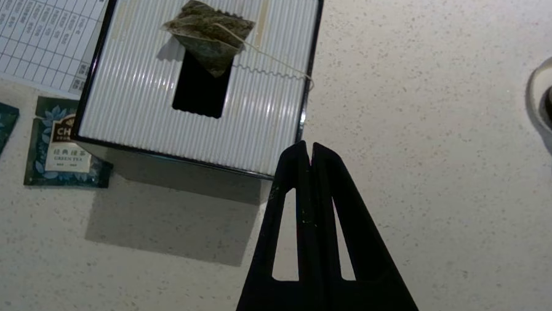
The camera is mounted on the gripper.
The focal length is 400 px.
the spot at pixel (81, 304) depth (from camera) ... 14 inches
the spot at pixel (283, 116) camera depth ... 10 inches
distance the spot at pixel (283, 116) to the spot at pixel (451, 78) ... 11 inches
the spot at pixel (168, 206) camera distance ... 15 inches
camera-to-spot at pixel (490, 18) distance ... 19 inches
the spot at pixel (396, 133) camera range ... 17 inches
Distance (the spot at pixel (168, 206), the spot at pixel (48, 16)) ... 9 inches
